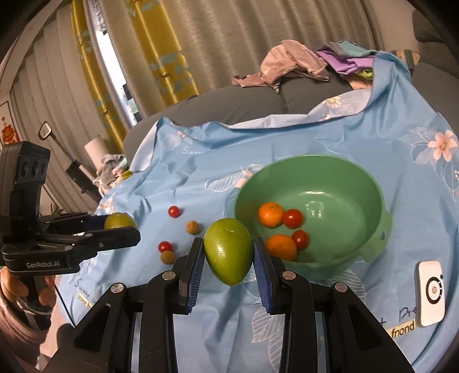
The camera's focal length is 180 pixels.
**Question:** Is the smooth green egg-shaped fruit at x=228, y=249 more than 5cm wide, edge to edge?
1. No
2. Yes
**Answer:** 1

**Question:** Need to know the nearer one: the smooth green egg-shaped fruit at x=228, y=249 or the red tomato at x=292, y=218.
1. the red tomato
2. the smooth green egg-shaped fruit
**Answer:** 2

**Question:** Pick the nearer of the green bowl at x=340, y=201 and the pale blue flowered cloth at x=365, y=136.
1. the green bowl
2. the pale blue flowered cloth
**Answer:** 1

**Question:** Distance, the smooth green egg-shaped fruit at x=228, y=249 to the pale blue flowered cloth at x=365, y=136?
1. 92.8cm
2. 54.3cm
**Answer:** 2

